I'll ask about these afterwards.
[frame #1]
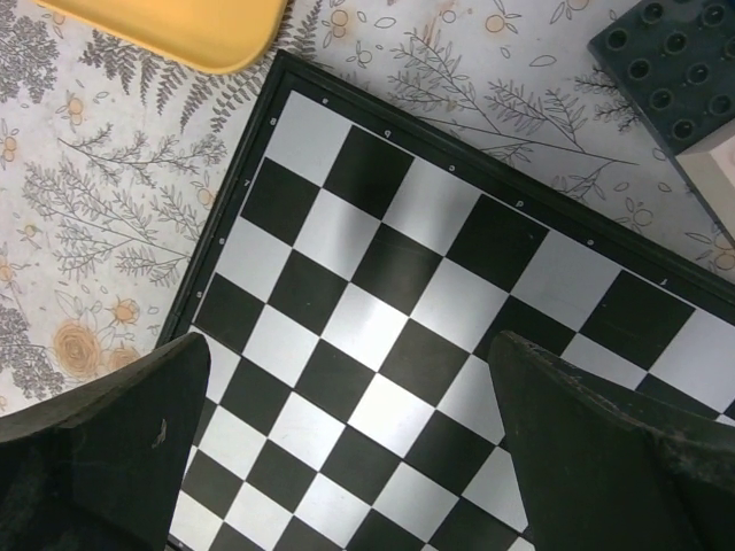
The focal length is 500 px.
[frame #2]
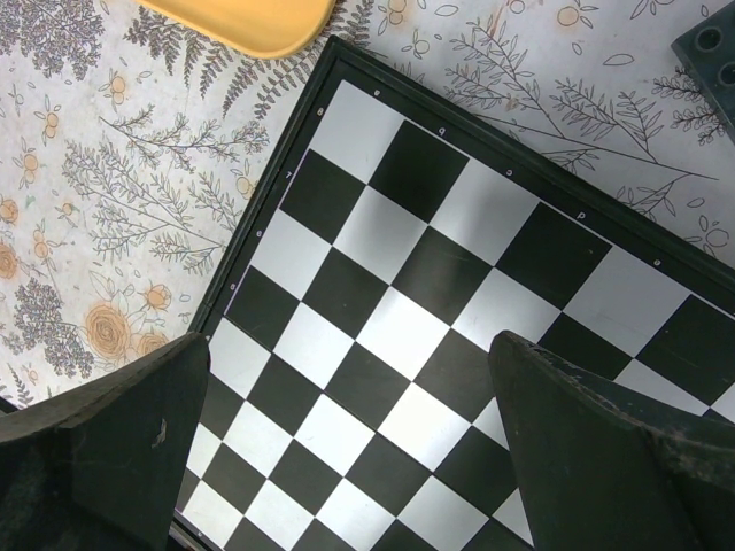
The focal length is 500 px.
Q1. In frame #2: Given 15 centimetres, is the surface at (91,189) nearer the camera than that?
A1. no

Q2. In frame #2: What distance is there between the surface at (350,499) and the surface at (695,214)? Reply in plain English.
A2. The Euclidean distance from the surface at (350,499) to the surface at (695,214) measures 22.3 centimetres.

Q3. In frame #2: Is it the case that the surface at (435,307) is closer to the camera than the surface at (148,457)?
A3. no

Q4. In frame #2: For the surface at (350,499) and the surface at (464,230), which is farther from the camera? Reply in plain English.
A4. Given the surface at (350,499) and the surface at (464,230), the farther one from the lens is the surface at (350,499).

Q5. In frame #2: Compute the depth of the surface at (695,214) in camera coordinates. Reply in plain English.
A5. The surface at (695,214) sits 21.9 centimetres from the camera.

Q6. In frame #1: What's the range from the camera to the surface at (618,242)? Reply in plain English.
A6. The distance between the lens and the surface at (618,242) is 22.4 centimetres.

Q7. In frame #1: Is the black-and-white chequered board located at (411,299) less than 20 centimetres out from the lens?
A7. no

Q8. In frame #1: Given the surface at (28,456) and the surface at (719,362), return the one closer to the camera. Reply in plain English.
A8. The nearer to the camera, of the surface at (28,456) and the surface at (719,362), is the surface at (28,456).

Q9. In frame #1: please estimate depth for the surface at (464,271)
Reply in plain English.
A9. The surface at (464,271) sits 24.3 centimetres from the camera.

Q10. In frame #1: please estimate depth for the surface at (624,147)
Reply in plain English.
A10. The surface at (624,147) appears at a camera distance of 23.6 centimetres.

